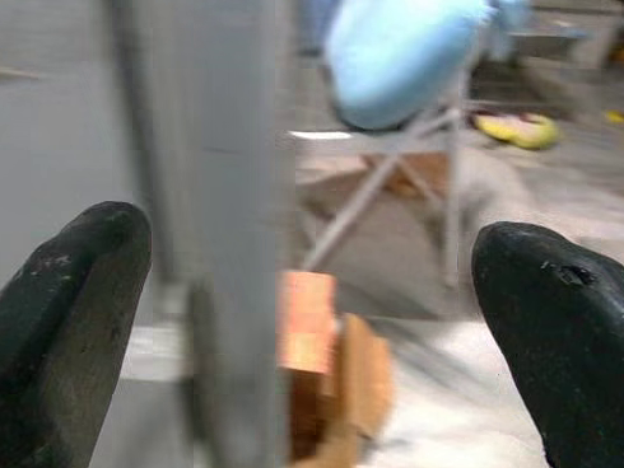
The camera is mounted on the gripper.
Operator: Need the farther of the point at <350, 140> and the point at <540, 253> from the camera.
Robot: The point at <350, 140>
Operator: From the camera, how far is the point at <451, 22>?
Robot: Approx. 75.9 centimetres
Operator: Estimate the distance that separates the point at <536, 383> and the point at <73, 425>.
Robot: Approx. 7.0 centimetres
